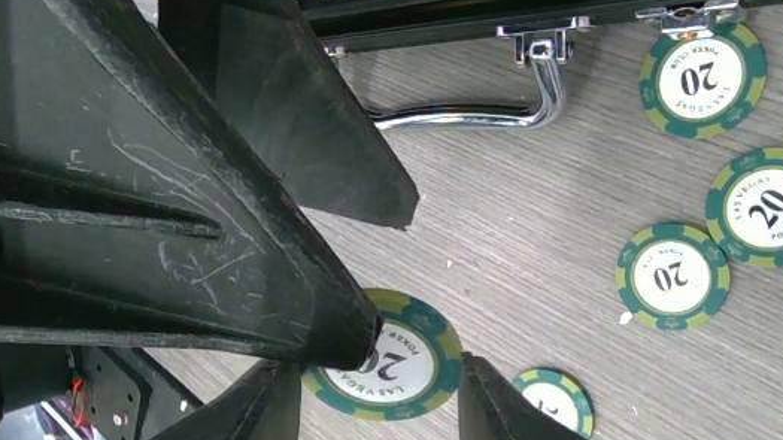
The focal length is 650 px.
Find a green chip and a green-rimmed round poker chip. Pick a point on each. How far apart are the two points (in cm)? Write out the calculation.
Green chip: at (548, 387), depth ≈ 27.3 cm
Green-rimmed round poker chip: at (670, 263), depth ≈ 23.4 cm
Difference in the image plane ≈ 6.2 cm
Depth difference = 27.3 - 23.4 = 3.9 cm
Straight-line distance = √(difference in the image plane² + depth difference²) = √(6.2² + 3.9²) = 7.3 cm
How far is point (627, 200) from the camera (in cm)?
24.2
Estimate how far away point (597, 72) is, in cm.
23.9
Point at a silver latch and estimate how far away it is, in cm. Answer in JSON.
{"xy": [688, 21], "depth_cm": 19.2}
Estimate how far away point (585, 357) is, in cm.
26.4
